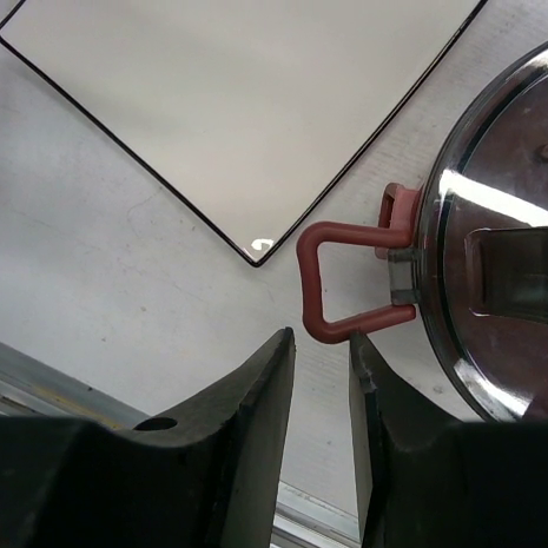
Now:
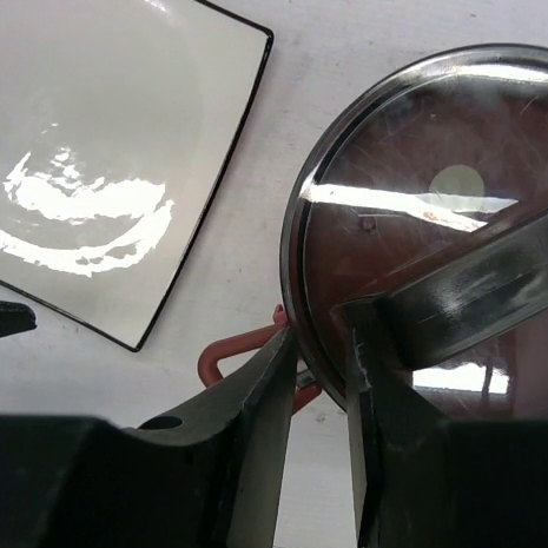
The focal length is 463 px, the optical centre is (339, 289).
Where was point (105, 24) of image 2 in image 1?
out of view
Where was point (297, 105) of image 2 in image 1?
[494, 59]
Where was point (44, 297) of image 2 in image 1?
[172, 186]
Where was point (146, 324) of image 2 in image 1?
[268, 243]
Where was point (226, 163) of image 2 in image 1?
[406, 99]
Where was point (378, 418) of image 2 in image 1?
on the gripper
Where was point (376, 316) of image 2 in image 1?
moved
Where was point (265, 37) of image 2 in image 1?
out of view
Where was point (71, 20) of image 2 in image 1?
out of view
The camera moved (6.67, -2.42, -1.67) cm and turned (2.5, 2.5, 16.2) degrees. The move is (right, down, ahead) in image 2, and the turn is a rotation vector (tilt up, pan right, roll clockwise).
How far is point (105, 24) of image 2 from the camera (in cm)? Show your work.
In image 1: out of view, so can't triangulate
Depth ~ 29.4 cm
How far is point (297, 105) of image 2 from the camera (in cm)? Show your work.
In image 1: (494, 59)
Lens distortion: small
Corrected for the turn = (494, 59) rotated by (-2.5, -2.5, -16.2) degrees = (404, 56)
Shift in x = 404 - 297 = 107 px
Pixels from centre = 404 - 339 = 65 px
Depth = (focal length * move right - pixels from centre * move ahead) / shift = (463 * 6.67 - 65 * (-1.67)) / 107 = (3088.21 - (-108.55)) / 107 = 3196.76 / 107 = 29.9 cm
